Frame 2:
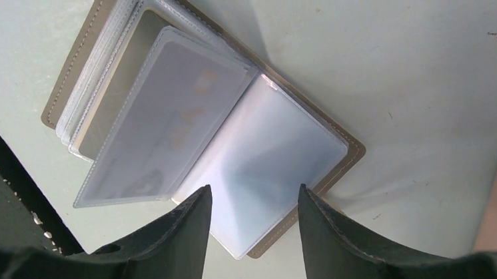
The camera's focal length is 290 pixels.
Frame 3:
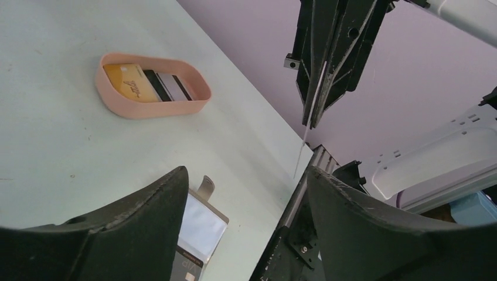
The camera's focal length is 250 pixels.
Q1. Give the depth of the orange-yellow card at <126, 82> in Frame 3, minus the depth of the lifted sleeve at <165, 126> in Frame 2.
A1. 24.0 centimeters

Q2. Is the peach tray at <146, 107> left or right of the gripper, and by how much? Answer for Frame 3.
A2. left: 14.7 centimeters

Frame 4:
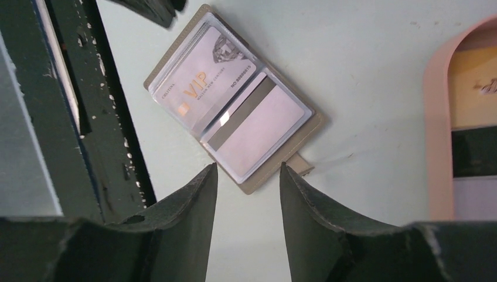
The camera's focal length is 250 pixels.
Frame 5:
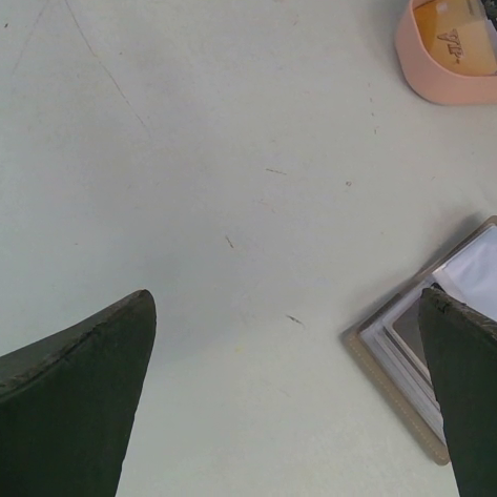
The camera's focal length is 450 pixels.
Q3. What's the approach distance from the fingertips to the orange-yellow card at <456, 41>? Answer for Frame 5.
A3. 30.1 centimeters

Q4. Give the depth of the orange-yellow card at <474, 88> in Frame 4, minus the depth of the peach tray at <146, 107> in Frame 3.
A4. -18.7 centimeters

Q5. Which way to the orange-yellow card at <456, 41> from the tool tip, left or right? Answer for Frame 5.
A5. right

